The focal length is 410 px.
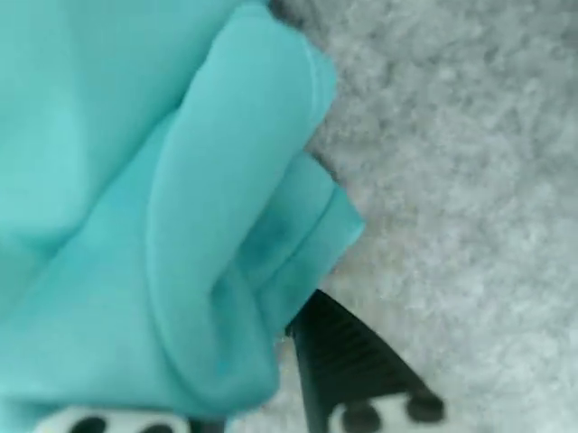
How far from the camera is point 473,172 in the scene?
0.367 ft

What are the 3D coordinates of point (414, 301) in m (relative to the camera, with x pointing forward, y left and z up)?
(0.135, -0.042, -0.028)

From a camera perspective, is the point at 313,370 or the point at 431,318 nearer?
the point at 313,370

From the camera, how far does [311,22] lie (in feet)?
0.29

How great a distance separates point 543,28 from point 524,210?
1.97 inches

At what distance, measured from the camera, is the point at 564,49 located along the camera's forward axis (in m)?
0.10

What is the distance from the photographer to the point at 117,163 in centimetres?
7.7

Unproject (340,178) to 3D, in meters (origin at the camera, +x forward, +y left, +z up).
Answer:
(0.110, -0.015, 0.011)

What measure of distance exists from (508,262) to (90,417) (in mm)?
121

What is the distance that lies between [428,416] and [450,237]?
61 millimetres

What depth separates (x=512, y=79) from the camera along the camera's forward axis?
9.9cm

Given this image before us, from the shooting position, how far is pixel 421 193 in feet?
0.37

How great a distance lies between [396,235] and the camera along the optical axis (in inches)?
4.77

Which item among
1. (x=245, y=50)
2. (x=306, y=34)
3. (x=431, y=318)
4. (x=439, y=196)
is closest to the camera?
(x=245, y=50)

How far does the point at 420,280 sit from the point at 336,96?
6.6 centimetres

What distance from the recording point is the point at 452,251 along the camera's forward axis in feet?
0.41

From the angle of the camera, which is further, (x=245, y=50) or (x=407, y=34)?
(x=407, y=34)

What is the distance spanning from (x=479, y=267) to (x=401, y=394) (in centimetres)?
6.4

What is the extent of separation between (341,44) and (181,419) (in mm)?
84

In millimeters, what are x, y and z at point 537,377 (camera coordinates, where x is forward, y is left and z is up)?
(160, -98, -63)

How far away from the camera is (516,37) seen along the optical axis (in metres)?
0.09

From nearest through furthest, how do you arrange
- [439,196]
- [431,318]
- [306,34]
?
[306,34] < [439,196] < [431,318]

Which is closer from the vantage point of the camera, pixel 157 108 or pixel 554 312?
pixel 157 108
